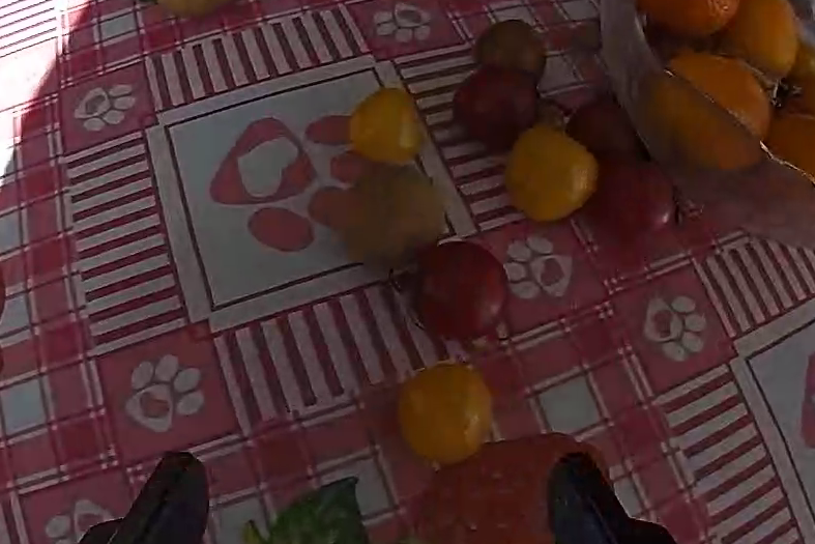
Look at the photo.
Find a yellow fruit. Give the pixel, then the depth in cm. (444, 413), 12.8cm
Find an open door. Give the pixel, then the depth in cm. no open door visible
